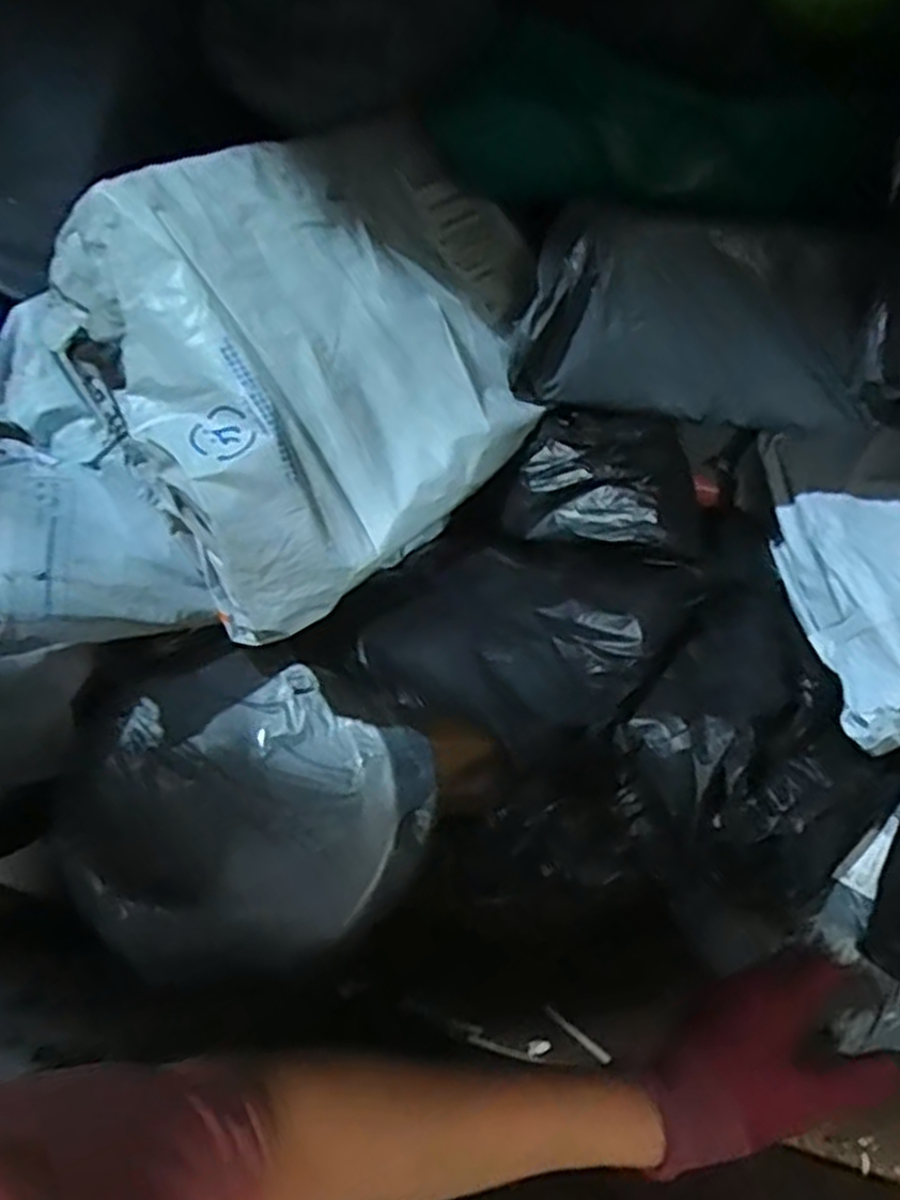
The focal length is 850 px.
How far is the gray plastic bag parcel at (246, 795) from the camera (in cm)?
63.7
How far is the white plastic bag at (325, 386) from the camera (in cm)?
55.2
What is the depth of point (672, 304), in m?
0.525
